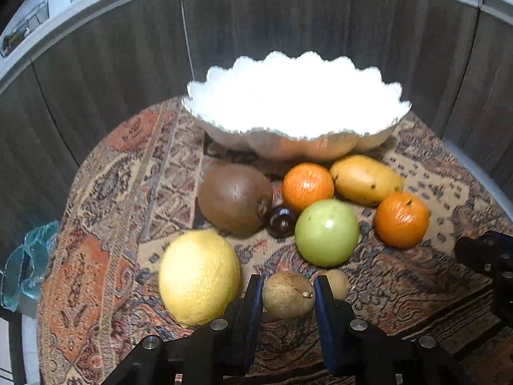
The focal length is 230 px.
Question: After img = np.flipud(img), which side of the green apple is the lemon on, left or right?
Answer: left

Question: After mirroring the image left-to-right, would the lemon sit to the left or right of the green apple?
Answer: right

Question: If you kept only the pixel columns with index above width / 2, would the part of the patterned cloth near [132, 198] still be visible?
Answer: no

